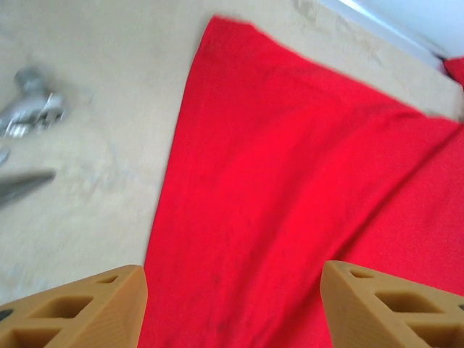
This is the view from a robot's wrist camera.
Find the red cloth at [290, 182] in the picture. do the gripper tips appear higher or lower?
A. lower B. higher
A
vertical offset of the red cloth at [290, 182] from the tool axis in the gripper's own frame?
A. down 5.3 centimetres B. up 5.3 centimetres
A
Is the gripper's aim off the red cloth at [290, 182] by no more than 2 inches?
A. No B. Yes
A
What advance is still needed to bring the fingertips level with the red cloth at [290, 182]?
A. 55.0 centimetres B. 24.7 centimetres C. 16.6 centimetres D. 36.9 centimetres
C
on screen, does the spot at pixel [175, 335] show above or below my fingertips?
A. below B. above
A
